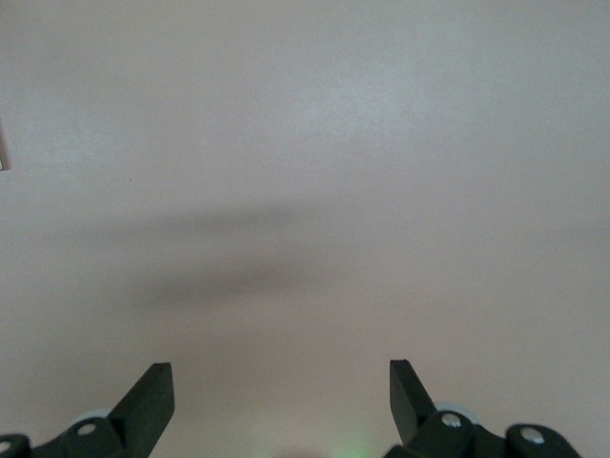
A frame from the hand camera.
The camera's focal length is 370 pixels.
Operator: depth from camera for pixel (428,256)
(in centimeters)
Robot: 57.0
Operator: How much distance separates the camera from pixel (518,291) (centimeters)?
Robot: 58.1
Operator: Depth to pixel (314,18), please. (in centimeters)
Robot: 50.0
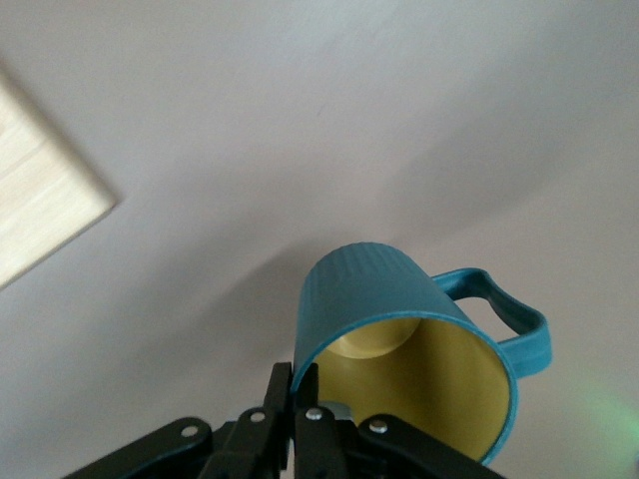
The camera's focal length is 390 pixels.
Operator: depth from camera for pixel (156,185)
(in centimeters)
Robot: 31.1
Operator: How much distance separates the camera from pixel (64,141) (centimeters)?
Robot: 29.3
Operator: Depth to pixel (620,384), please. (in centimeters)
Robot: 42.4
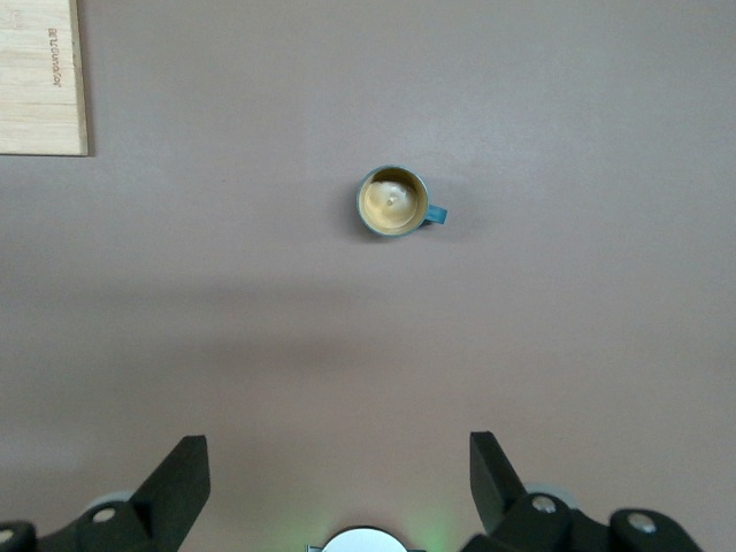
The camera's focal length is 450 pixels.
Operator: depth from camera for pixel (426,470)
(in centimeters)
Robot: 65.7
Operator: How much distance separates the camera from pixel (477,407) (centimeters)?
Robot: 63.8
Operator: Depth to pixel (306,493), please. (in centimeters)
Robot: 66.9
